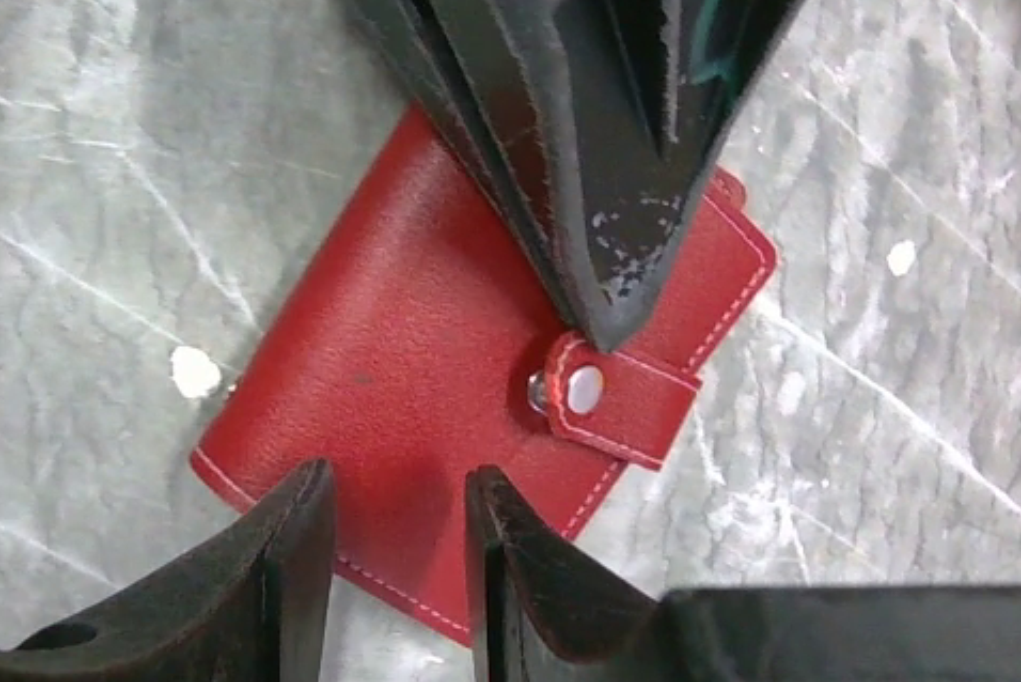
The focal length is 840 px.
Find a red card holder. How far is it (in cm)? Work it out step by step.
Location: (417, 362)
Endpoints: (325, 243), (662, 454)
Size in pixels = √((662 - 325)² + (454 - 243)²) = 398 px
Physical size ≈ 8.0 cm
Distance from the camera = focal length · physical size / size in pixels = 840 · 8.0 / 398 = 16.9 cm
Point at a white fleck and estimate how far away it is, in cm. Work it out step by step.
Location: (197, 377)
Endpoints: (173, 352), (212, 392)
Size in pixels = √((212 - 173)² + (392 - 352)²) = 56 px
Physical size ≈ 1.1 cm
Distance from the camera = focal length · physical size / size in pixels = 840 · 1.1 / 56 = 16.5 cm
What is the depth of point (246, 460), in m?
0.156
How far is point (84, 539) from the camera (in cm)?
17.1
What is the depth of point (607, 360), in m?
0.164
